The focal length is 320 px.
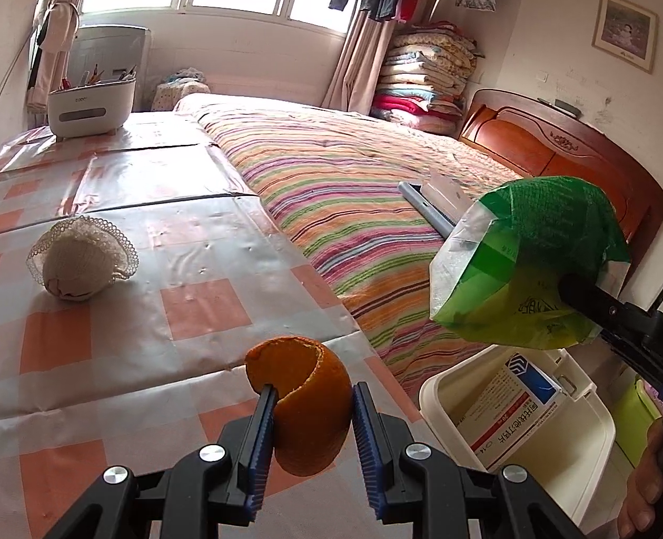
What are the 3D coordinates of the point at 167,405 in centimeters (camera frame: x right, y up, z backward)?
(-8.9, -7.2, -14.8)

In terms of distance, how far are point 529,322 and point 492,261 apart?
0.05 m

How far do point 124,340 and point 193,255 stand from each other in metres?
0.11

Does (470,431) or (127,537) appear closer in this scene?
(127,537)

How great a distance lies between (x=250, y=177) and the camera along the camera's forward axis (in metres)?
0.51

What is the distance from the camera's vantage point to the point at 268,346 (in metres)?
0.12

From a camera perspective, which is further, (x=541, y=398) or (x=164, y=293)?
(x=541, y=398)

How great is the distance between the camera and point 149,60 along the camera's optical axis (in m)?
1.75

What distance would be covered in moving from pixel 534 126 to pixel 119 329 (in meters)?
2.54

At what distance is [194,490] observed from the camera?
5.5 centimetres

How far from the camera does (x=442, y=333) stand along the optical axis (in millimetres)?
389

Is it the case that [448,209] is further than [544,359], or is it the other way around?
[448,209]

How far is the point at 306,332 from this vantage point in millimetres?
223

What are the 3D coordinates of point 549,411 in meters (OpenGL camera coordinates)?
(0.227, -0.136, -0.252)

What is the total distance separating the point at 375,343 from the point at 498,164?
2044 millimetres

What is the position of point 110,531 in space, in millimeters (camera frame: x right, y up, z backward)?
(-44, -51, -37)

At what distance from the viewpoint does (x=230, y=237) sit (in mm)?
300

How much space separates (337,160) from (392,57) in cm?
250.8

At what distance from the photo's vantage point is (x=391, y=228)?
396 millimetres

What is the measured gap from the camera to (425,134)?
1.77m

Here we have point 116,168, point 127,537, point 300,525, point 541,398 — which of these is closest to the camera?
point 127,537

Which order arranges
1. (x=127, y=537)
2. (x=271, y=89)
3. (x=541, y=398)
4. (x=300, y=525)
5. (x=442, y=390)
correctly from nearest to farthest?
(x=127, y=537) → (x=300, y=525) → (x=442, y=390) → (x=541, y=398) → (x=271, y=89)

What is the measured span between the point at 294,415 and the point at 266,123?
0.85 metres
